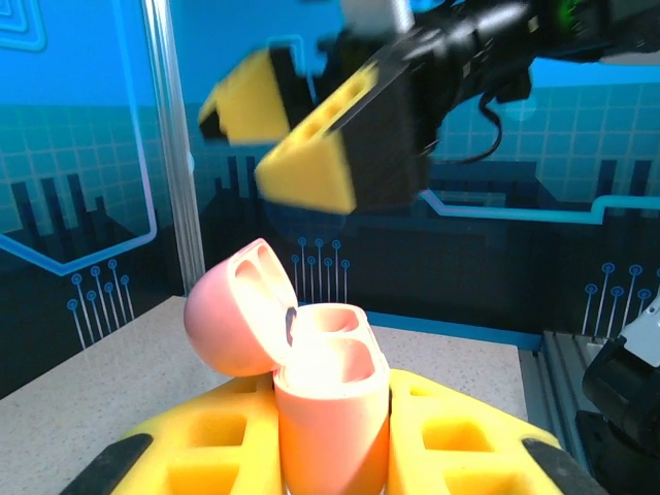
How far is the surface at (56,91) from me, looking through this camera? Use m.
The surface at (56,91) appears at a camera distance of 0.611 metres.
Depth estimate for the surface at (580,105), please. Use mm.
Looking through the camera, the surface at (580,105) is about 591 millimetres away.
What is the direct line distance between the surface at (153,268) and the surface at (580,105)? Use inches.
The surface at (580,105) lies at a distance from the surface at (153,268) of about 32.1 inches.
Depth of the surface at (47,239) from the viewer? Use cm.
Looking through the camera, the surface at (47,239) is about 61.9 centimetres away.
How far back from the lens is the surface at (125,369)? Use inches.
From the viewpoint of this photo, the surface at (125,369) is 24.9 inches away.
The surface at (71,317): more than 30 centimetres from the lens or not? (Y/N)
Y
